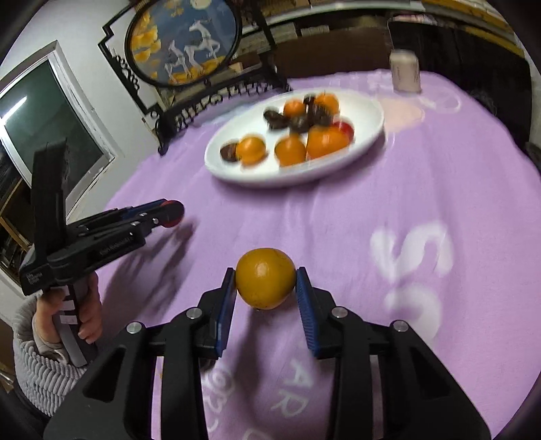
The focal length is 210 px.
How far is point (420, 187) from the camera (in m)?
0.156
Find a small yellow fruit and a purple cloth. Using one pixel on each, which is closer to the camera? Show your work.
Small yellow fruit: pixel (265, 275), depth ≈ 10.4 cm
Purple cloth: pixel (387, 208), depth ≈ 15.9 cm
Depths: 10.4 < 15.9
Closer: small yellow fruit
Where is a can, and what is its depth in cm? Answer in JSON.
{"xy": [406, 78], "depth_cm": 26.7}
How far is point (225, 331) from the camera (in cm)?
7.4
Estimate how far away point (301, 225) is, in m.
0.184
